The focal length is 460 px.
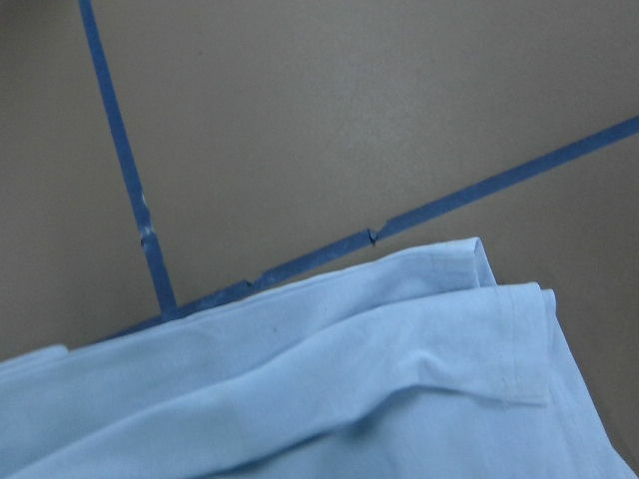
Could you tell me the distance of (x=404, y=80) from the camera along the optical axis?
312mm

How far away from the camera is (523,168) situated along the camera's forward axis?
0.28m

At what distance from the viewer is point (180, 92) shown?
0.33 m

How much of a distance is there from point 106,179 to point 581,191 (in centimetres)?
29.9

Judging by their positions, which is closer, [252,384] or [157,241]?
[252,384]

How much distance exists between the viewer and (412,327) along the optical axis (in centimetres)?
24.4

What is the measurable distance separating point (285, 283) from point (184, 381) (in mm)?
76

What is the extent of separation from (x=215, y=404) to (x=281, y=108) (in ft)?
0.63

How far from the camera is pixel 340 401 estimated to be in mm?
237

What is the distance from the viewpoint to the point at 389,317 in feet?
0.81

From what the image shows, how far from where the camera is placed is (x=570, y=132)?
283 millimetres

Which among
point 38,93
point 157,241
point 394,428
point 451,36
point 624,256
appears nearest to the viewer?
point 394,428

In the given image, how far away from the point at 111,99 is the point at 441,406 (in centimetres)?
30.1

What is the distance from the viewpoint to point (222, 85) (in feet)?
1.08

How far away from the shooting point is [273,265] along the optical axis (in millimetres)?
273

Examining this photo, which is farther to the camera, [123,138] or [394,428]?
[123,138]

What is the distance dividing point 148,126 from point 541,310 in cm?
27.5

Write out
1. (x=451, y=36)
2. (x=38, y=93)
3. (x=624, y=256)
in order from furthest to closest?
(x=38, y=93)
(x=451, y=36)
(x=624, y=256)

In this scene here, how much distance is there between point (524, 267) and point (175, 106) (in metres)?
0.25

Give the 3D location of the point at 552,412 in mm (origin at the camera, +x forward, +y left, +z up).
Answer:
(226, -114, -86)

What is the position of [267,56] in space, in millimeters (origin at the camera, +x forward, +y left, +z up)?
(334, 39, 131)

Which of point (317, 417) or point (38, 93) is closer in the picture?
point (317, 417)

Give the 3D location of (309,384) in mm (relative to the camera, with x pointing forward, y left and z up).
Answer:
(242, 6, -77)
